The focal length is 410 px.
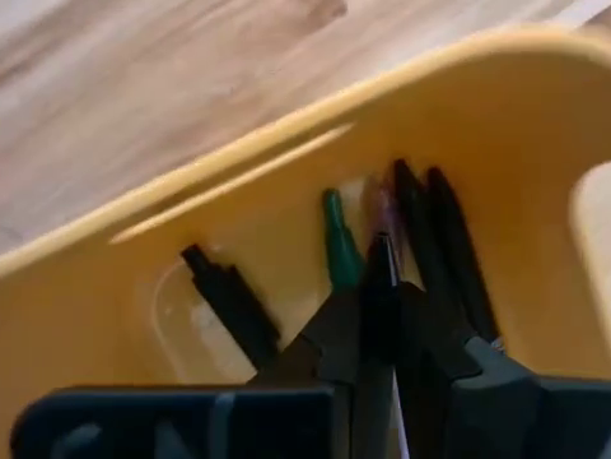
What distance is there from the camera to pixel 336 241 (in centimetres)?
13.5

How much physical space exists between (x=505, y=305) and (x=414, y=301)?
0.255 ft

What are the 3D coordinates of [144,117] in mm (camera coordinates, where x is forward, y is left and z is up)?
(132, 49, 34)

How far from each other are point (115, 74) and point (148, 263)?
5.8 centimetres

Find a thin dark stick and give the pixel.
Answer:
(378, 260)

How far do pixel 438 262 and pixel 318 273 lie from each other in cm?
4.1

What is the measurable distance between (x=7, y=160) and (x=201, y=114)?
0.059 meters

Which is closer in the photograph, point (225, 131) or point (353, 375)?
point (353, 375)

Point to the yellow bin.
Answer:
(541, 77)

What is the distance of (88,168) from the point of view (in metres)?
0.133

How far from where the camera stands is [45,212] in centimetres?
13.4

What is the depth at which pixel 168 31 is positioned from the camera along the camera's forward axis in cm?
12.8

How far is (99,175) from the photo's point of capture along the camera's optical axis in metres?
0.134

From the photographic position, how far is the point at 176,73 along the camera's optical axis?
13.1 centimetres

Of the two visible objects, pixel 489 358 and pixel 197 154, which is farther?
pixel 197 154

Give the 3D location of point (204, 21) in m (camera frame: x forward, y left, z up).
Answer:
(0.129, 0.031, 0.063)

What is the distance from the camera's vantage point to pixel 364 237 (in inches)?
5.56

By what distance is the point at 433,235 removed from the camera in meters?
0.137
